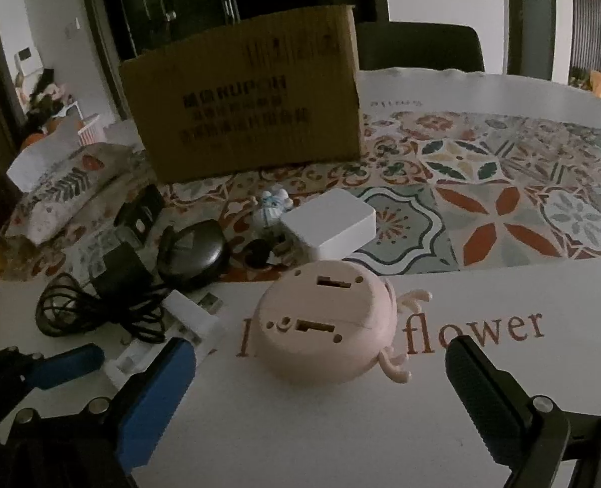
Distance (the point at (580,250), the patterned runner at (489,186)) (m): 0.100
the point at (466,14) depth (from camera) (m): 0.990
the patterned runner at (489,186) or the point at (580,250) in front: point at (580,250)
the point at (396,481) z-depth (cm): 10.0
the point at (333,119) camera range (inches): 10.0
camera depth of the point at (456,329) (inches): 5.9
